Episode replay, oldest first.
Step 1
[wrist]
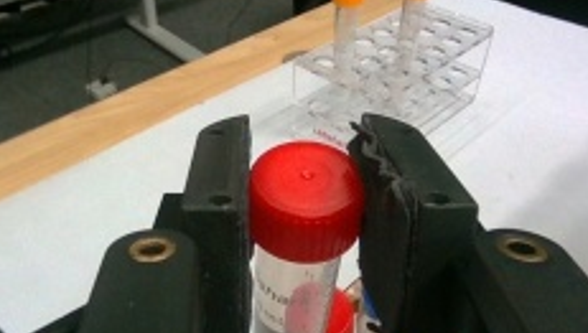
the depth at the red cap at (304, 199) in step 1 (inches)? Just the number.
3.6

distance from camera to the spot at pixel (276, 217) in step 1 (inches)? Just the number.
3.5

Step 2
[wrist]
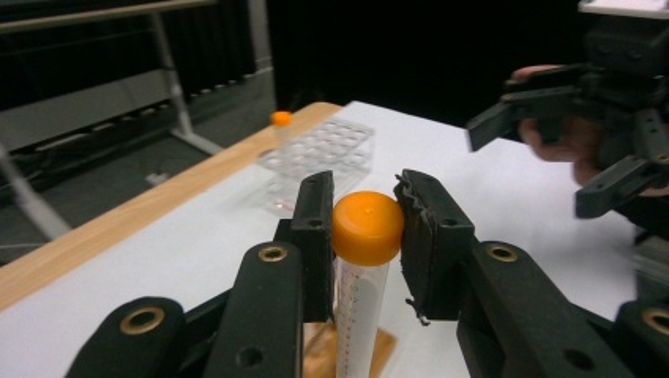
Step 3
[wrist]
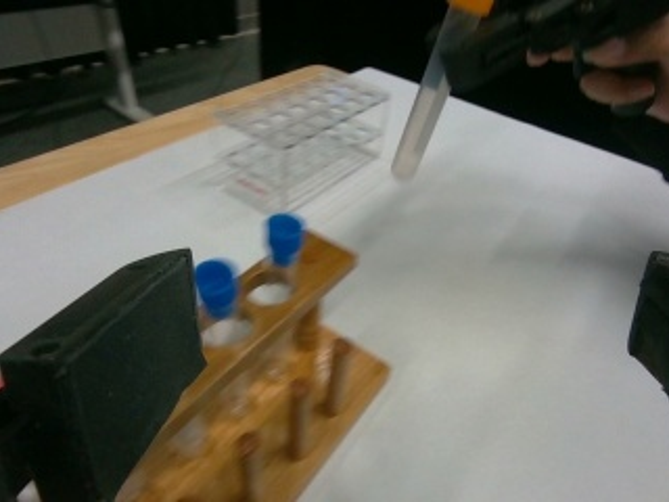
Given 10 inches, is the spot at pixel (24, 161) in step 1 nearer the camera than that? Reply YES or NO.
NO.

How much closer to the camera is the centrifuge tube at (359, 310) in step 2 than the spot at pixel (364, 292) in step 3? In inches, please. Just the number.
8.1

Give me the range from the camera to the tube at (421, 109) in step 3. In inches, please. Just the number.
9.6

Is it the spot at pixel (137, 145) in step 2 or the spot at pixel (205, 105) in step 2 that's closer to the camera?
spot at pixel (137, 145) in step 2

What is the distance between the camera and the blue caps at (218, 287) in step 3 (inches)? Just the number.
6.5

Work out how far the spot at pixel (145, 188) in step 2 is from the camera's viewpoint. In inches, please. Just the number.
61.2

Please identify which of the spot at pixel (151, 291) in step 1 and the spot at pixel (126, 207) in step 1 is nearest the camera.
spot at pixel (151, 291) in step 1

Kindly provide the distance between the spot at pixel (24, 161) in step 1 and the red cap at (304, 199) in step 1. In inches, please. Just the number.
17.0

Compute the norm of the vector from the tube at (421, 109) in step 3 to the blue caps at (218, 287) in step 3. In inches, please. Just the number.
5.8

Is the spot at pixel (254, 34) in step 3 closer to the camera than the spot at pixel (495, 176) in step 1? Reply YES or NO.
NO.

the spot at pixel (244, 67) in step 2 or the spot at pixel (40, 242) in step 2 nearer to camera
spot at pixel (40, 242) in step 2

